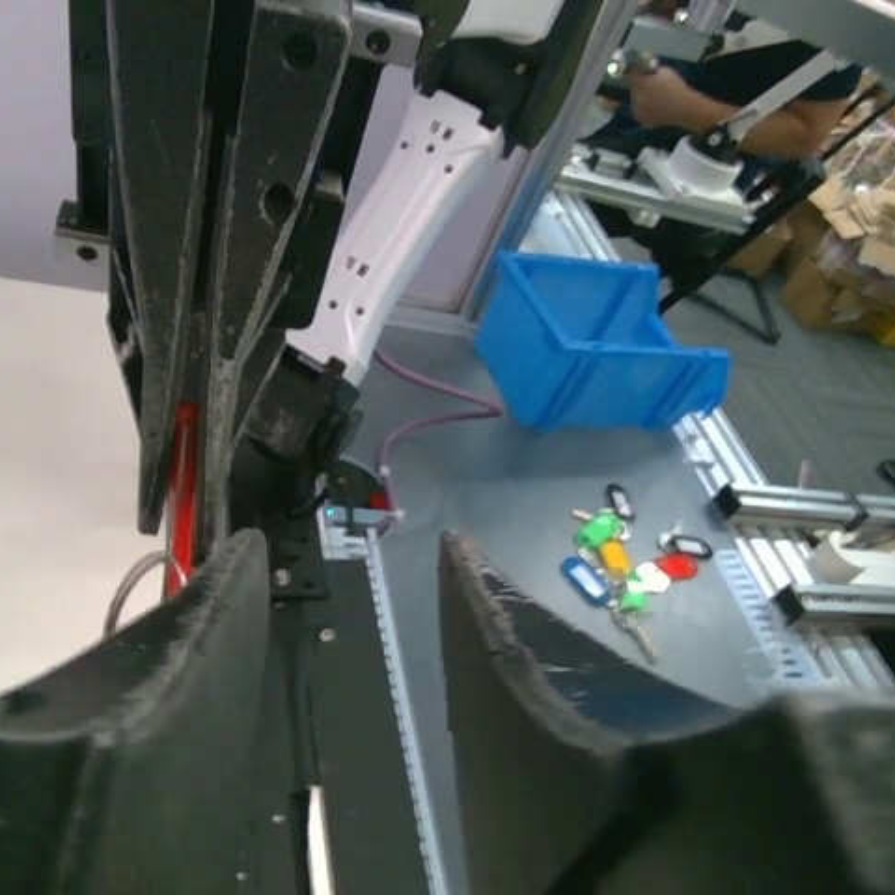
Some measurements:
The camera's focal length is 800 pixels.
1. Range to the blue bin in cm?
74.4
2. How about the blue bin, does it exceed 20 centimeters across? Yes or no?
Yes
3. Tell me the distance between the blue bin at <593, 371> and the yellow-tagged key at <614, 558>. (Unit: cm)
17.4
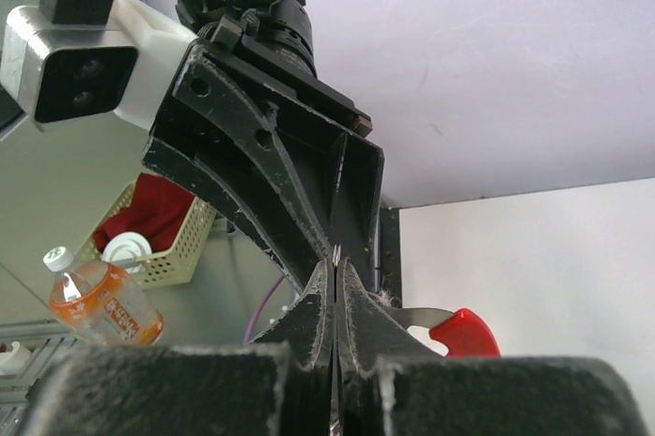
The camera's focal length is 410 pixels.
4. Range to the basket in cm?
69.7
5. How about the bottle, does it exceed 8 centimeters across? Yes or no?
Yes
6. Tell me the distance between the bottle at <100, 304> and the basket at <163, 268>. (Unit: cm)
16.7
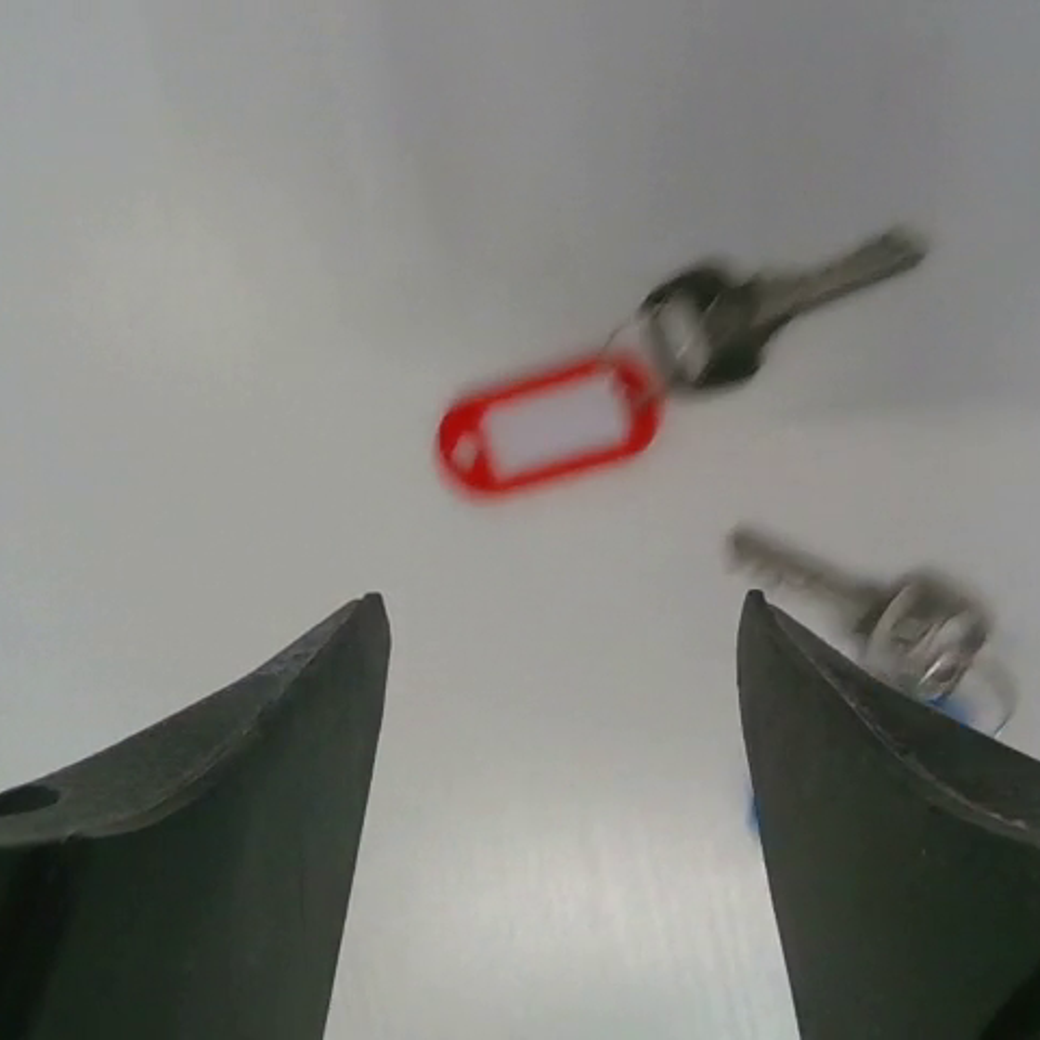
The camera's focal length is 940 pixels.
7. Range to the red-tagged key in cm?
19.6
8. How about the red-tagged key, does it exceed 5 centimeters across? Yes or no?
No
